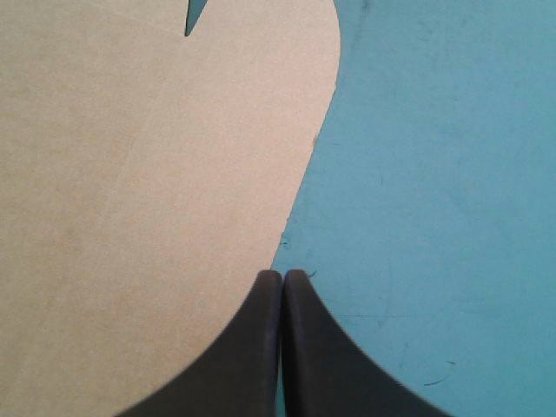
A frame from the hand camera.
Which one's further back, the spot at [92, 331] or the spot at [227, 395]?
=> Ranking the spot at [92, 331] and the spot at [227, 395] by depth, the farther comes out as the spot at [92, 331].
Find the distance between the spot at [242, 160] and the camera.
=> The spot at [242, 160] is at a depth of 255 millimetres.
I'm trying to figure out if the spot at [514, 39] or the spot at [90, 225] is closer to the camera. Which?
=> Looking at the spot at [514, 39] and the spot at [90, 225], what sits nearer the lens is the spot at [90, 225].
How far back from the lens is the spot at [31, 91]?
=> In camera coordinates, the spot at [31, 91] has a depth of 259 millimetres.
